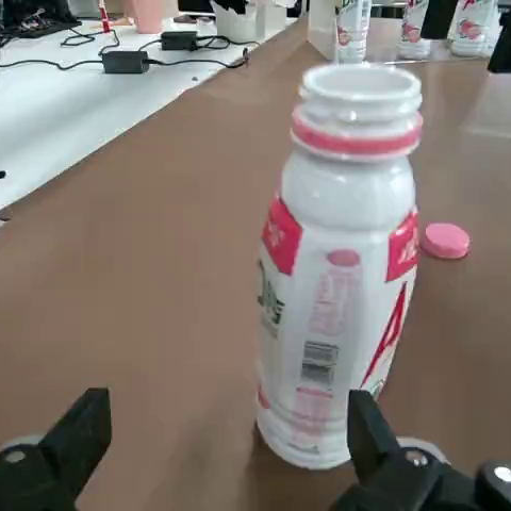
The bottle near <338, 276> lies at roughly 14 cm from the camera.
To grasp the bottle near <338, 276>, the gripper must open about 6 cm.
